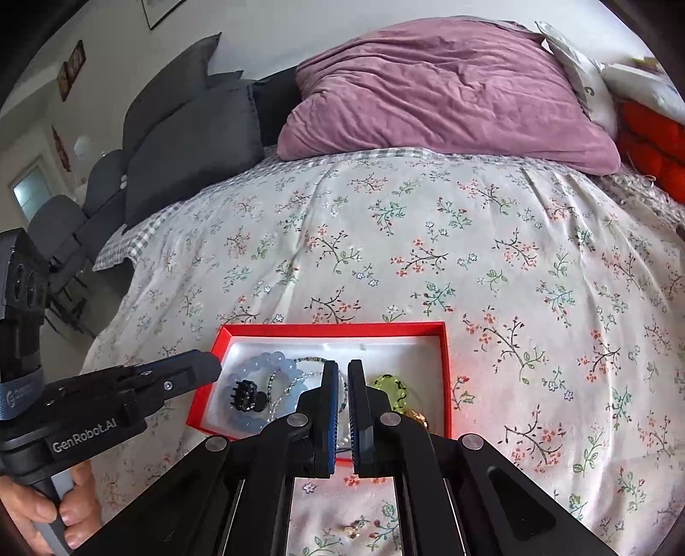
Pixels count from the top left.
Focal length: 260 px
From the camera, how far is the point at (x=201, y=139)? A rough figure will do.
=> 59 cm.
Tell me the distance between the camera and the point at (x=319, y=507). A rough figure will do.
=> 14 cm.
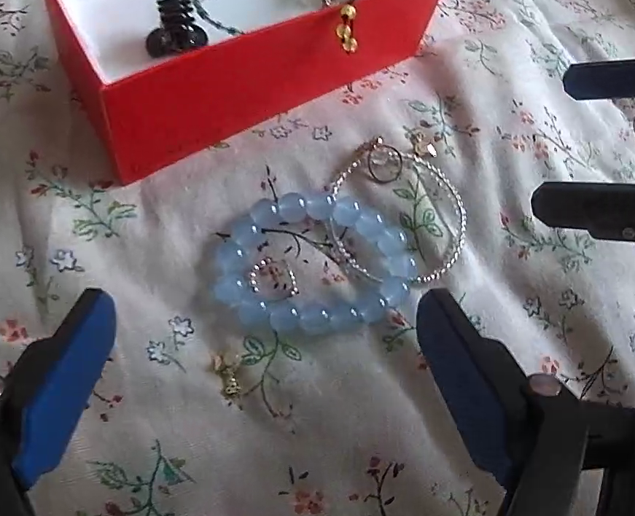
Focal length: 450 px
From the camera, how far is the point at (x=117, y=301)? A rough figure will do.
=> 15 cm.
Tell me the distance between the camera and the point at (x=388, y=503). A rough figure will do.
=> 14 cm.
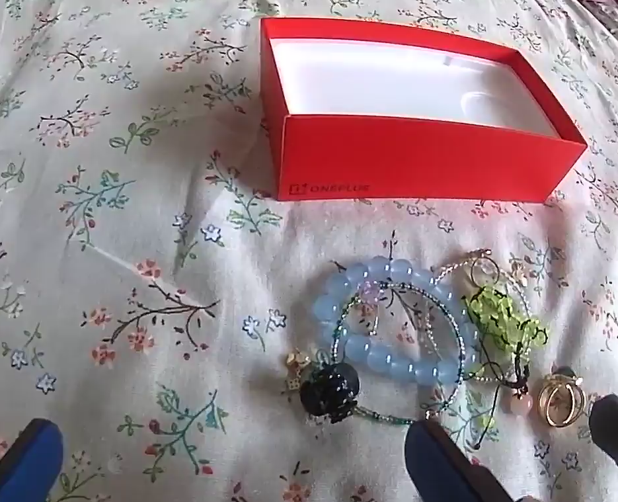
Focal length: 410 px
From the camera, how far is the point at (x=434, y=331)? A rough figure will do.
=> 18 cm.
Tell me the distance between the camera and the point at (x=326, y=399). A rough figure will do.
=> 15 cm.
